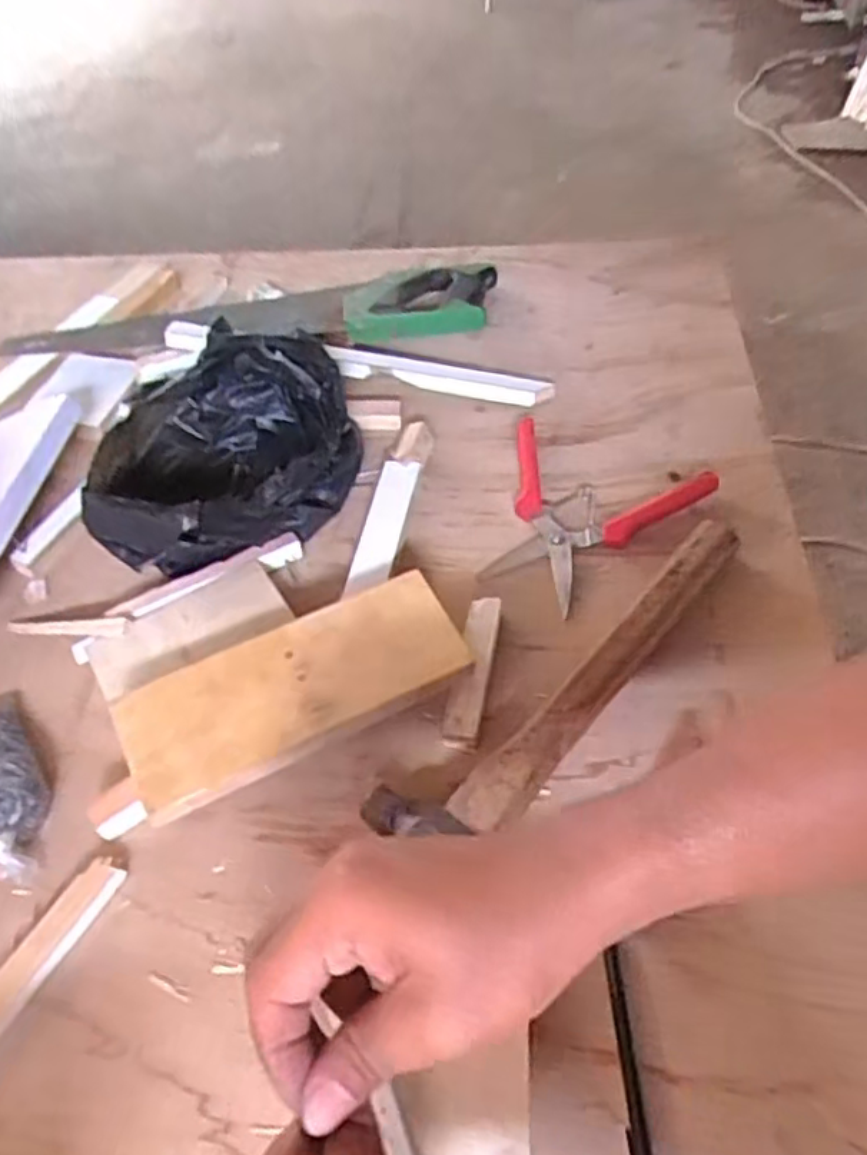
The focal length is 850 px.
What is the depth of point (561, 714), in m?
0.504
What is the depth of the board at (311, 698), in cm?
50.9
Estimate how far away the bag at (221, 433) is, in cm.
62.3
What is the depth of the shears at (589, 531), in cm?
61.2
